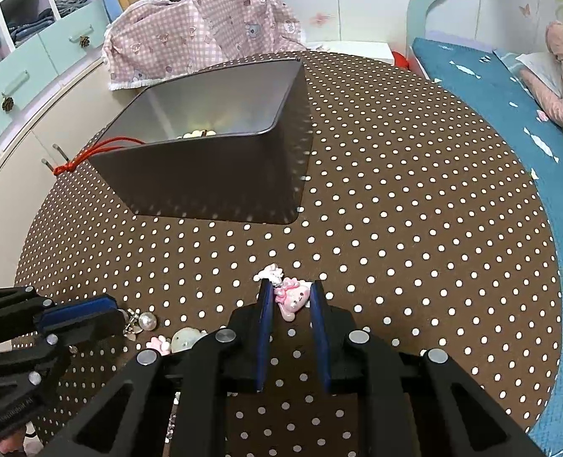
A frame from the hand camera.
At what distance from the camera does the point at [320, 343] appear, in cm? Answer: 8.0
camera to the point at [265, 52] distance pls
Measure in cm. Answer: 100.5
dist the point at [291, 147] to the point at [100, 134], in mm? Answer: 362
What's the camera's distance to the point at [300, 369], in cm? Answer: 11.2
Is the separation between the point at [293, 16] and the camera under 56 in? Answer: yes
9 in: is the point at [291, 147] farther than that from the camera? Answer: no
